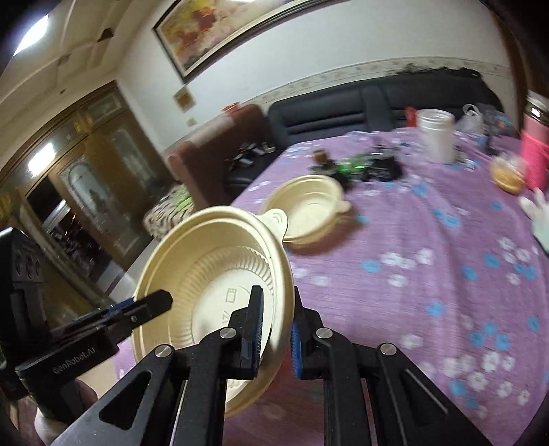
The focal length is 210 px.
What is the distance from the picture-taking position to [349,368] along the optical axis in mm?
57

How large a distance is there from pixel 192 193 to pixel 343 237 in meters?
1.33

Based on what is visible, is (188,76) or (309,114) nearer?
(309,114)

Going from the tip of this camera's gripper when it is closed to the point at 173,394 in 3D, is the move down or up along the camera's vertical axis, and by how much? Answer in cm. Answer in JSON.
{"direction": "down", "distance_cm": 1.8}

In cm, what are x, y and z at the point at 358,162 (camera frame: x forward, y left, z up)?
(41.4, -19.0, 16.3)

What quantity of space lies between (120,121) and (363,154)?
3.49m

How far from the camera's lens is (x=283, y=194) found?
39.7 cm

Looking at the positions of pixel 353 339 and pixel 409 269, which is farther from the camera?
pixel 409 269

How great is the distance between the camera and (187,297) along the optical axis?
0.565ft

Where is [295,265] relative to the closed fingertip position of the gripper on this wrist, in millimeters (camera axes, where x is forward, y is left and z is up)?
(191, -36, -7)

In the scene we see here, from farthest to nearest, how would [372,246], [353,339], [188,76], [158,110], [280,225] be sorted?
[158,110] → [188,76] → [372,246] → [353,339] → [280,225]

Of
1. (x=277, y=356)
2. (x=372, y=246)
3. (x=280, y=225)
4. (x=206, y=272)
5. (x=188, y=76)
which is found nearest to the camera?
(x=277, y=356)

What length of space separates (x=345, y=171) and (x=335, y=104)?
1.13 m

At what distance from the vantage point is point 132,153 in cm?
254.5

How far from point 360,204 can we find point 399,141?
28.0 centimetres

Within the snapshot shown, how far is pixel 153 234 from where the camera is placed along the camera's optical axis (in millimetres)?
2470

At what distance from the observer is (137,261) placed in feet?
8.46

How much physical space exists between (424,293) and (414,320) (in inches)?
1.46

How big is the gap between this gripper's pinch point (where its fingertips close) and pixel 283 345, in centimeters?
4.8

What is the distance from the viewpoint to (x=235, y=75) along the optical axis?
5.087ft

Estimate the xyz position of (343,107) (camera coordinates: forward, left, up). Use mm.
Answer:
(1180, -490, 881)

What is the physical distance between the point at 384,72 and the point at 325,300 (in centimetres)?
165.2

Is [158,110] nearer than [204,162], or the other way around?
[204,162]

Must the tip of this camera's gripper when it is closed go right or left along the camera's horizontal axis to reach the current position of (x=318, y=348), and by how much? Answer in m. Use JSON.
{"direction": "right", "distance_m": 0.017}

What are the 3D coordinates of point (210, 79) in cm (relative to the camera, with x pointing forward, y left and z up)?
(166.2, 62.9, 162.7)

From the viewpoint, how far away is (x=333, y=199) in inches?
13.76

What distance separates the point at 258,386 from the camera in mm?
76
